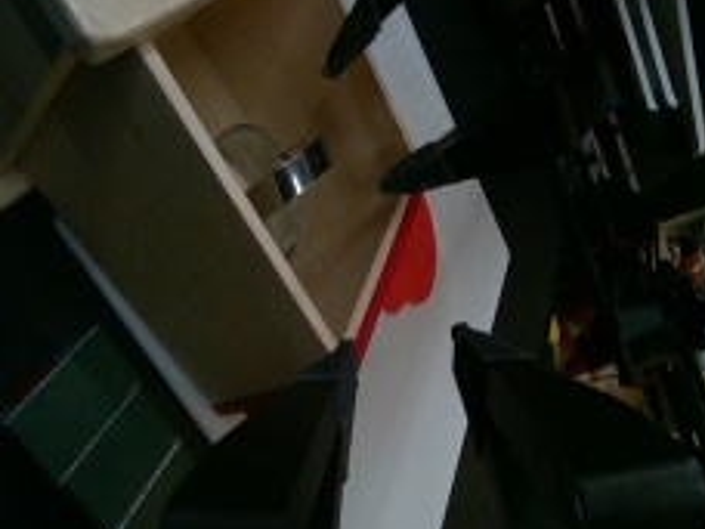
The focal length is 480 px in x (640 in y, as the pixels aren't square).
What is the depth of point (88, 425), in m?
0.152
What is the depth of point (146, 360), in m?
0.200
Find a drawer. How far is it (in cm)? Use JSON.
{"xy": [128, 156], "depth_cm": 14.9}
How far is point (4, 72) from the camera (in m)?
0.136
